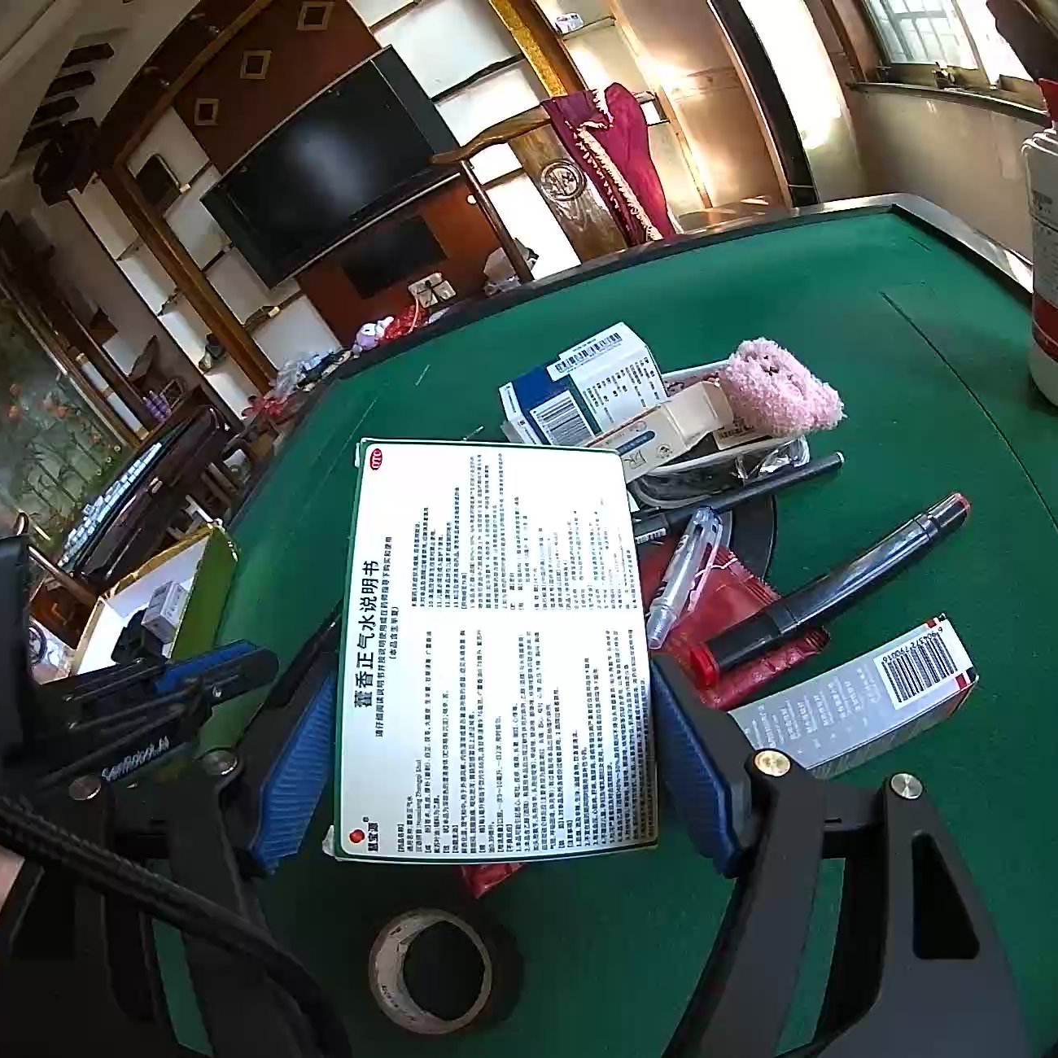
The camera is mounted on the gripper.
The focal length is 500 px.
<question>The pink plush at pixel (782, 395) is how far from the flat white medicine box at pixel (497, 643)? Write numbers in words.</question>
<answer>One hundred sixty-four millimetres</answer>
<question>Width across the flat white medicine box at pixel (497, 643), please. Write numbers in words.</question>
<answer>Sixty-eight millimetres</answer>
<question>closest to cam between the pink plush and the barcode box at pixel (867, 696)?</question>
<answer>The barcode box</answer>
